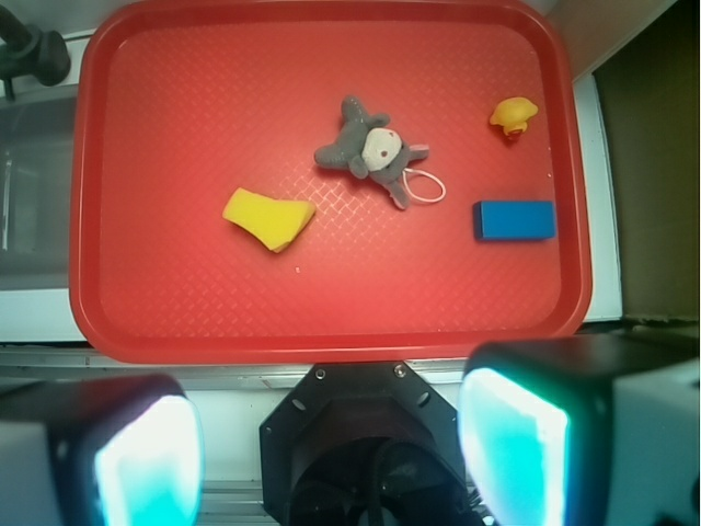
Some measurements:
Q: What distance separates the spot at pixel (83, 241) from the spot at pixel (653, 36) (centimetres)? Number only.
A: 48.1
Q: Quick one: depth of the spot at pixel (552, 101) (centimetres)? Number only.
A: 29.6
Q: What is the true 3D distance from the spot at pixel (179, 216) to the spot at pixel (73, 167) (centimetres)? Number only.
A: 9.7
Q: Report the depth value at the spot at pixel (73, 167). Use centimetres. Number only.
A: 28.5
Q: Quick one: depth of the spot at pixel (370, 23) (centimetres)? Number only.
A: 30.5
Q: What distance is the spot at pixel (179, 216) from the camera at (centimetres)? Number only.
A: 29.4
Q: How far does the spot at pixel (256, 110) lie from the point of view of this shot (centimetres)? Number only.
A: 30.0
